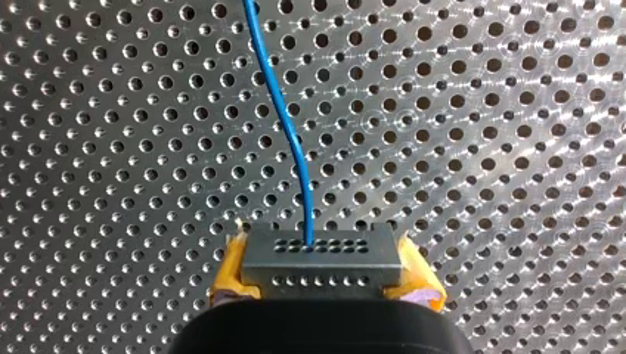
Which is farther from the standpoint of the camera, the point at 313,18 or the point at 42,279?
the point at 42,279

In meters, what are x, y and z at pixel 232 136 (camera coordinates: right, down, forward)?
(-0.053, -0.035, 0.289)

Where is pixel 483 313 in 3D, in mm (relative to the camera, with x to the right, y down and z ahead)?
(117, 86, 310)

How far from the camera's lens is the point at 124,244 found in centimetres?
32.4

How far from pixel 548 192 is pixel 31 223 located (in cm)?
35.6

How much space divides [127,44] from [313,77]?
11.8 cm

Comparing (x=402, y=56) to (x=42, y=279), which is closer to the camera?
(x=402, y=56)

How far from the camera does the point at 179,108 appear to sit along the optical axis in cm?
28.7

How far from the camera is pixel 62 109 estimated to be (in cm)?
29.4

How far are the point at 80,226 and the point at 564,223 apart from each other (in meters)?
0.33

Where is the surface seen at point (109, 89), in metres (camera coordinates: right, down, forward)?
(-0.134, -0.066, 0.293)

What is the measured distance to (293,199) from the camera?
29.8cm

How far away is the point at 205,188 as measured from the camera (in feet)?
0.99

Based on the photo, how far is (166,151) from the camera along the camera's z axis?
0.971ft

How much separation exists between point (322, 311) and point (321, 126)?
205 millimetres

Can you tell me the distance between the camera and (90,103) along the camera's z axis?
0.957 ft

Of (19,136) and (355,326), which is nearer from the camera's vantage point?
(355,326)

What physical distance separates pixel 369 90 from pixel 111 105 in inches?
6.58

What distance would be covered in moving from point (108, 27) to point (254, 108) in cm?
10.2

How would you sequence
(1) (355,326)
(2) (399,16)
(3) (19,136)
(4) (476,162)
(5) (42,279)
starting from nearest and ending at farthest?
(1) (355,326) < (2) (399,16) < (4) (476,162) < (3) (19,136) < (5) (42,279)

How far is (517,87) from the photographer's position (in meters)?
0.27

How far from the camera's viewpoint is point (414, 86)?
270 mm

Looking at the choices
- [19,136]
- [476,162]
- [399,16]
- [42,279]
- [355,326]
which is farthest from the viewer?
[42,279]
